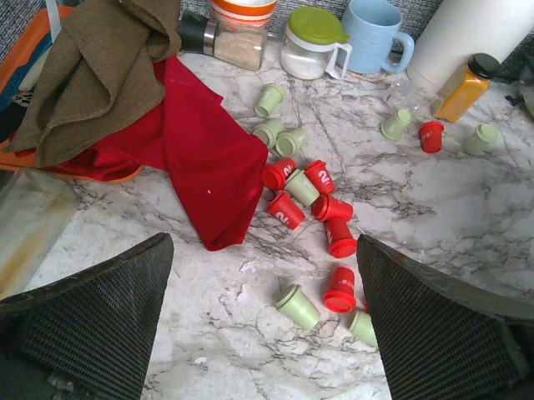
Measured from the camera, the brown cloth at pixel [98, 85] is 40.1 centimetres away.
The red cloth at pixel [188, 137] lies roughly 29.0 centimetres from the fingertips.
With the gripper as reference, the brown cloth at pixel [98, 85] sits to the left.
